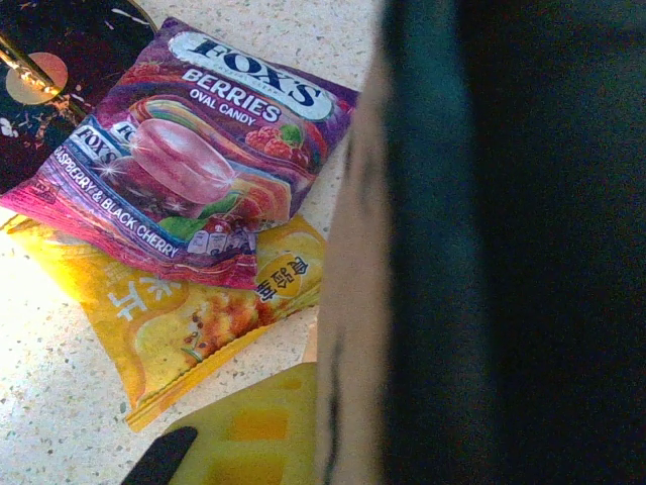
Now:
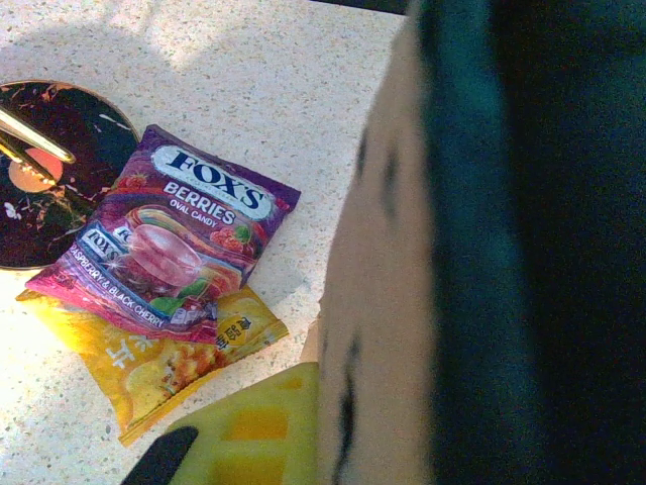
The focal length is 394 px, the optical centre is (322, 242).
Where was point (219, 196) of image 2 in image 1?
[258, 88]
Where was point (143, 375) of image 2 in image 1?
[158, 332]
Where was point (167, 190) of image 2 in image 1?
[186, 78]
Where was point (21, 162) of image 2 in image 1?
[18, 67]
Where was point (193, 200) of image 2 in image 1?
[221, 90]
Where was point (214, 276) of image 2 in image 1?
[251, 189]
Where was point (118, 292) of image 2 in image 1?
[114, 206]
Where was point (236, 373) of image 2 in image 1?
[291, 337]
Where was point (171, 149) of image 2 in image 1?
[195, 36]
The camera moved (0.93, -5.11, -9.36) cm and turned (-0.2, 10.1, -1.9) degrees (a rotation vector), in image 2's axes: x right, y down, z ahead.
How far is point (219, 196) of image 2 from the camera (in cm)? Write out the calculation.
Match in image 1: (258, 88)
Lens distortion: small
With the camera's turn undone = (258, 88) rotated by (0.2, -10.1, 1.9) degrees = (189, 76)
Disparity in y = 76 - 196 = -120 px
Pixels from centre = 76 - 242 = -166 px
Depth = (focal length * move down - pixels from centre * move ahead) / disparity = (394 * (-5.11) - (-166) * (-9.36)) / (-120) = (-2013.34 - 1553.76) / (-120) = -3567.1 / (-120) = 29.7 cm
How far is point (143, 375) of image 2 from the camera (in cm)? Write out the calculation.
Match in image 1: (158, 332)
Lens distortion: small
With the camera's turn undone = (158, 332) rotated by (0.2, -10.1, 1.9) degrees = (66, 332)
Disparity in x = 66 - 143 = -77 px
Pixels from centre = 66 - 322 = -256 px
Depth = (focal length * move right - pixels from centre * move ahead) / disparity = (394 * 0.93 - (-256) * (-9.36)) / (-77) = (366.42 - 2396.16) / (-77) = -2029.74 / (-77) = 26.4 cm
